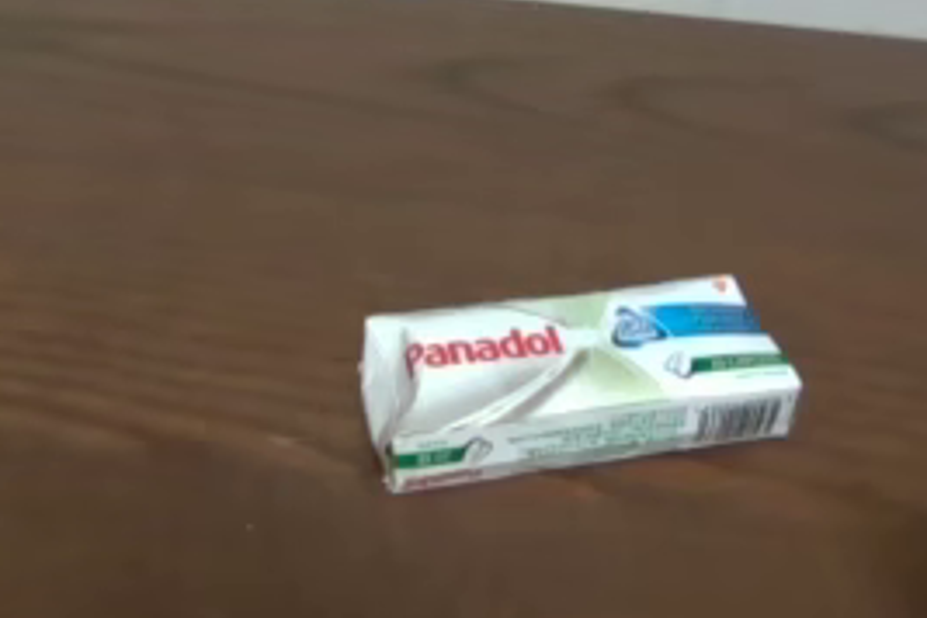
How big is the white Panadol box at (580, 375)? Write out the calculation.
Actual size ≈ 12.3 cm
Edges: (365, 407), (777, 347)
Size in the image = sqrt((777 - 365)^2 + (407 - 347)^2) = 416 px
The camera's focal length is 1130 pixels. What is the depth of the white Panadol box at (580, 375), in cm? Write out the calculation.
Depth = focal length * actual size / size in the image = 1130 * 12.3 / 416 = 33.4 cm
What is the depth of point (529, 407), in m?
0.316
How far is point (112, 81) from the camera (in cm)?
51.2
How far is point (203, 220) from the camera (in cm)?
42.4
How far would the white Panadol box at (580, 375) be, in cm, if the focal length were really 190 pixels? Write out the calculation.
Depth = focal length * actual size / size in the image = 190 * 12.3 / 416 = 5.6 cm
